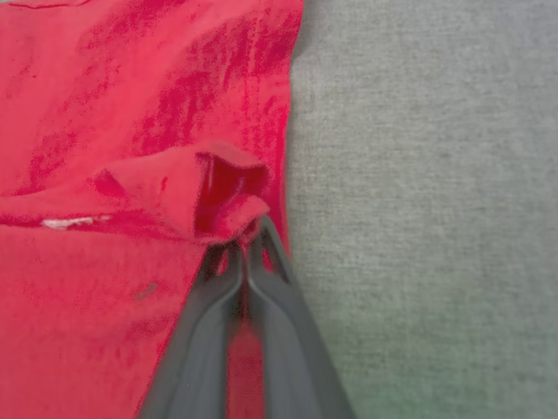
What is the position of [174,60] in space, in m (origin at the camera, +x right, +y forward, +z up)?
(-0.044, 0.156, 0.062)

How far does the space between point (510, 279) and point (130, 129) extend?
141 mm

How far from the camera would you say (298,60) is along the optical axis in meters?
0.164

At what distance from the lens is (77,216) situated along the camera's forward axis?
0.135 metres

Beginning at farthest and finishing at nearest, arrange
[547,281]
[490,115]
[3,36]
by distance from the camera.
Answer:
[3,36] → [490,115] → [547,281]

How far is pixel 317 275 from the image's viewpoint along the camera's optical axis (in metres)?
0.126

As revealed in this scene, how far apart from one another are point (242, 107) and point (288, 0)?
0.053m

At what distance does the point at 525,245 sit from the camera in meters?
0.126

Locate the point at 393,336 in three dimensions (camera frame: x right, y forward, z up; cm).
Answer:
(3.4, 11.8, -3.8)

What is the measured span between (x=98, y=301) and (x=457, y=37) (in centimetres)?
17.2

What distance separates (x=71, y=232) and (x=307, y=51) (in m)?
0.120

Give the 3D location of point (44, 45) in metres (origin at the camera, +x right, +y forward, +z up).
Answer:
(-0.119, 0.183, 0.084)

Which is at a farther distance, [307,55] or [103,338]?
[307,55]

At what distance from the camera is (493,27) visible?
16.2 centimetres

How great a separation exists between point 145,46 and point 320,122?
0.091 metres

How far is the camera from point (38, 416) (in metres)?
0.118

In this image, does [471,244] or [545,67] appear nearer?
[471,244]

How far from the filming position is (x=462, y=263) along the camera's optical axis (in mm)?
125

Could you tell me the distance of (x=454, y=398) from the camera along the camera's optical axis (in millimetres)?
112

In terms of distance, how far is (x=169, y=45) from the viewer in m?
0.166

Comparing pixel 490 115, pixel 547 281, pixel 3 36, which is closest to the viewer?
pixel 547 281

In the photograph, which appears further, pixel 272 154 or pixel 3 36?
pixel 3 36

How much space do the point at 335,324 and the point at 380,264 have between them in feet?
0.079
